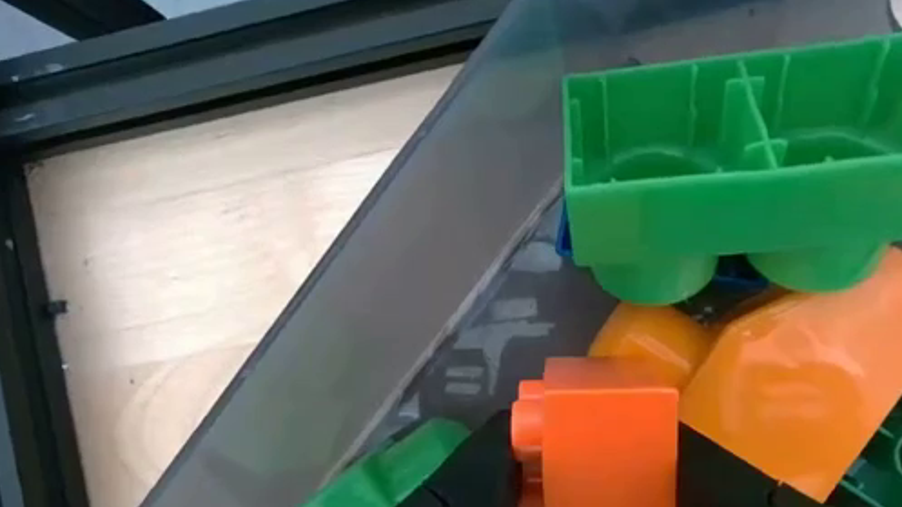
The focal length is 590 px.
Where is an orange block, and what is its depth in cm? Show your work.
Location: (795, 386)
Edge pixels: (759, 308), (892, 406)
Size in pixels = sqrt((892 - 759)^2 + (406 - 308)^2) = 165 px
Real size: about 3.3 cm
Distance = focal length * real size / size in pixels = 590 * 3.3 / 165 = 11.8 cm
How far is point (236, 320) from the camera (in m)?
0.17
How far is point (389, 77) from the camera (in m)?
0.16
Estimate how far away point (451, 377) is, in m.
0.16
